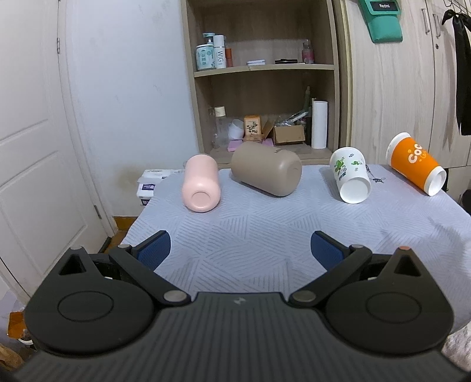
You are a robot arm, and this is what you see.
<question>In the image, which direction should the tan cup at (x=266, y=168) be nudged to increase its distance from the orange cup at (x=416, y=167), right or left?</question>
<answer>left</answer>
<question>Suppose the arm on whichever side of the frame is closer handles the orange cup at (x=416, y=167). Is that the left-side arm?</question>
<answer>no</answer>
